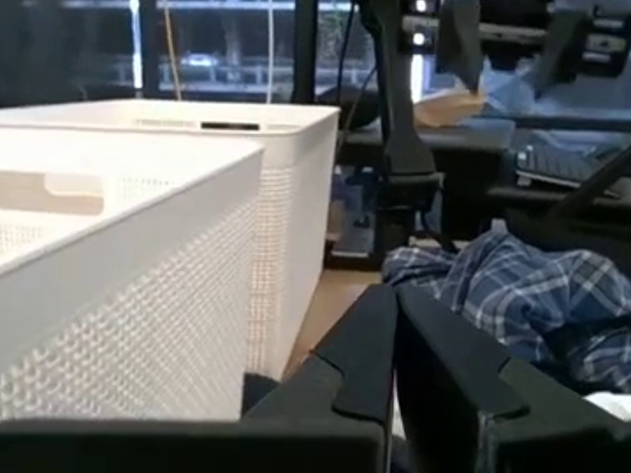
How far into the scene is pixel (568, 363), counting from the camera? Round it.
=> Approximately 17 inches.
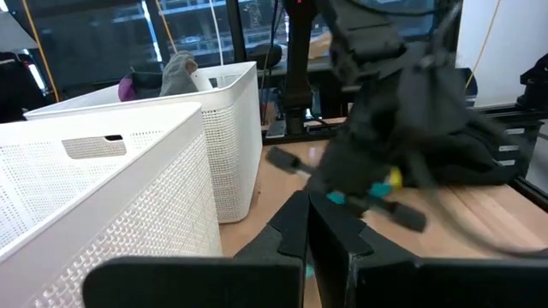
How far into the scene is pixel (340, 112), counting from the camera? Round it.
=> Approximately 42 inches.
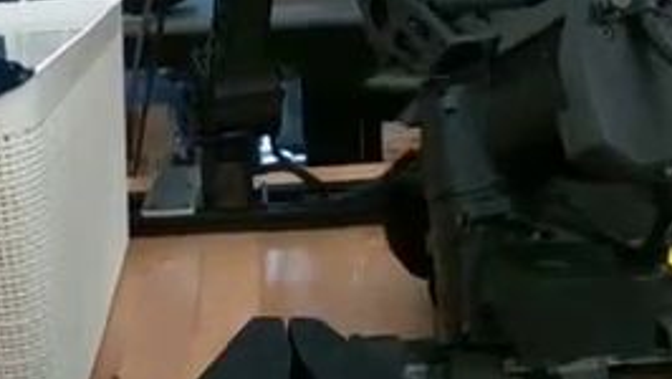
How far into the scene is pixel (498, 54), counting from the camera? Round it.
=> Approximately 14 inches.
